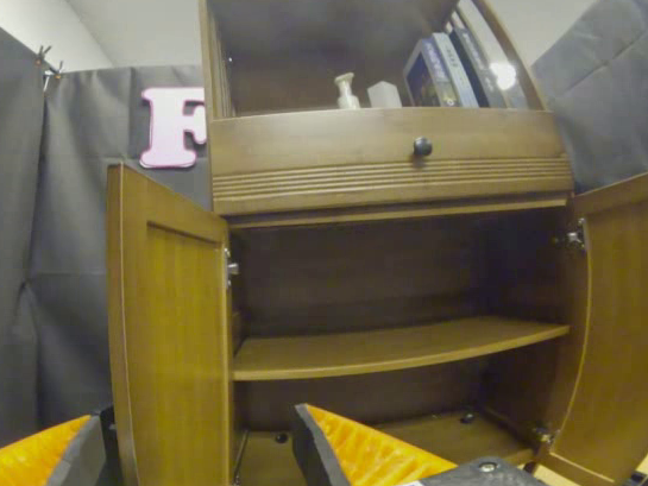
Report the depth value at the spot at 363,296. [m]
0.839 m
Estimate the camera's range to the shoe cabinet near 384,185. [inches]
20.5 in
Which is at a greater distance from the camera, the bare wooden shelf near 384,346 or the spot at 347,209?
The bare wooden shelf near 384,346
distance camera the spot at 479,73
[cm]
72.4 cm
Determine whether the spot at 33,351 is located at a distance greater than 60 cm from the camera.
Yes
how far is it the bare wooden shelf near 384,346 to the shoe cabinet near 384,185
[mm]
302 mm
